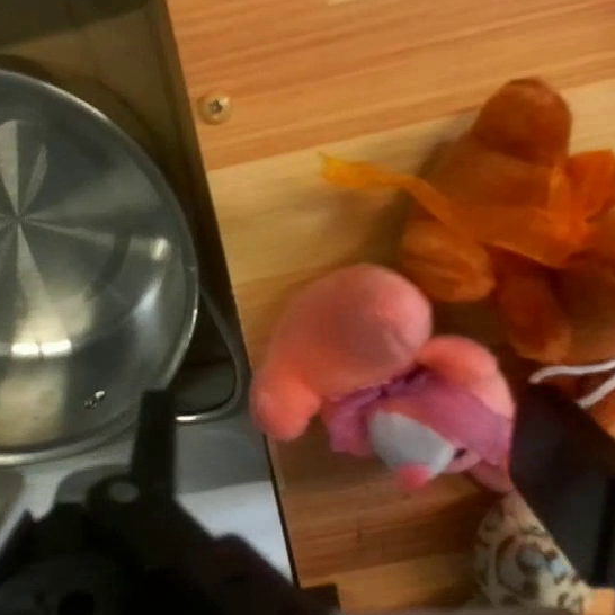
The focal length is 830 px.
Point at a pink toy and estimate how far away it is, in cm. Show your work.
Location: (407, 392)
Edge pixels: (374, 455), (430, 304)
Apparent size = √((430 − 374)² + (455 − 304)²) = 161 px
Real size ≈ 3.8 cm
Distance = focal length × real size ÷ apparent size = 830 × 3.8 ÷ 161 = 19.6 cm
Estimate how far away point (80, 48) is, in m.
0.276
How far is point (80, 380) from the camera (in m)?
0.277
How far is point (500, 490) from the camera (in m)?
0.220
